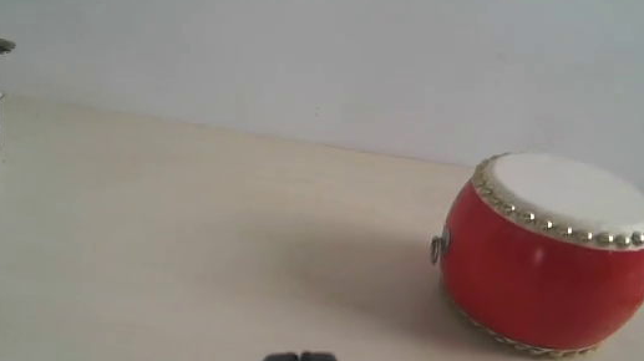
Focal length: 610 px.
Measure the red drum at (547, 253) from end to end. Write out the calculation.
Real span ≈ 14.0 cm
Edge pixels: (500, 340), (594, 168)
Span in the image = √((594 − 500)² + (340 − 168)²) = 196 px
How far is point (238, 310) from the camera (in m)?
0.42
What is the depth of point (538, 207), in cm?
38.1
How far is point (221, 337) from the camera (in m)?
0.40
